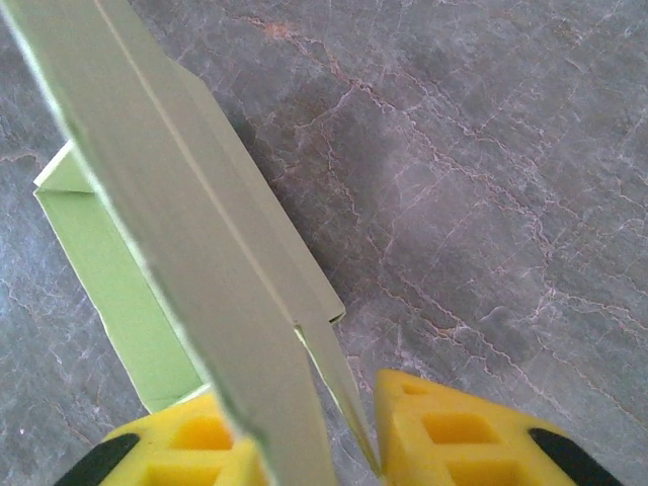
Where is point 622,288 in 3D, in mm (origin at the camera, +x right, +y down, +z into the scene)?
(134, 22, 178)

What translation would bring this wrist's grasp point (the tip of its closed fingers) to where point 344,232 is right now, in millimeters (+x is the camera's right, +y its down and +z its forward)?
(9, -39, 121)

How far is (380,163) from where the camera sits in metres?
0.212

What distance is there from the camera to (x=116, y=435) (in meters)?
0.065

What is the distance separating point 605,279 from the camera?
7.08 inches

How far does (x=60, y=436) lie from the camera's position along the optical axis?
0.836ft

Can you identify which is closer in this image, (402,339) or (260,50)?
(402,339)

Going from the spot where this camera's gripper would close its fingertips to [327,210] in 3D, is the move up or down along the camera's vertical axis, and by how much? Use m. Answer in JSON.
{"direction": "up", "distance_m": 0.051}

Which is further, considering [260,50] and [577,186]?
[260,50]

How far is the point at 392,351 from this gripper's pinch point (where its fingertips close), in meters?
0.117

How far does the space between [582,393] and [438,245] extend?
0.305 ft

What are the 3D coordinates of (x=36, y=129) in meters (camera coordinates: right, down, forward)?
(-0.207, -0.079, 0.279)

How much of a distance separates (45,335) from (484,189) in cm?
29.1

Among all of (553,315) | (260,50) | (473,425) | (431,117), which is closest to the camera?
(473,425)

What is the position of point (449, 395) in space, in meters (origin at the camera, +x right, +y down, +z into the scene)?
(0.023, 0.030, 0.077)

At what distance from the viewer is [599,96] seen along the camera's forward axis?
0.186 meters

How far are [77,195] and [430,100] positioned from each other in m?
0.206

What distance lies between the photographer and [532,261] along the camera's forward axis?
189 millimetres

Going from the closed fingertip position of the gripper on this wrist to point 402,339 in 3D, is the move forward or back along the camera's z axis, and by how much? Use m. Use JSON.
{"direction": "forward", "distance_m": 0.109}

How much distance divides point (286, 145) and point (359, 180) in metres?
0.049

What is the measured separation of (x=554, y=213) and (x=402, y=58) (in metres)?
0.112

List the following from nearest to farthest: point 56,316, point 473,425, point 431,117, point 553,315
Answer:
point 473,425, point 553,315, point 431,117, point 56,316

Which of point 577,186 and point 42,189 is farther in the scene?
point 42,189

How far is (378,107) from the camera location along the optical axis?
214mm

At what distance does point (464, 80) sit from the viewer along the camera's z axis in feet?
0.666

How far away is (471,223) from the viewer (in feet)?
0.647

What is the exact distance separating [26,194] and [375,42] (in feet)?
0.849
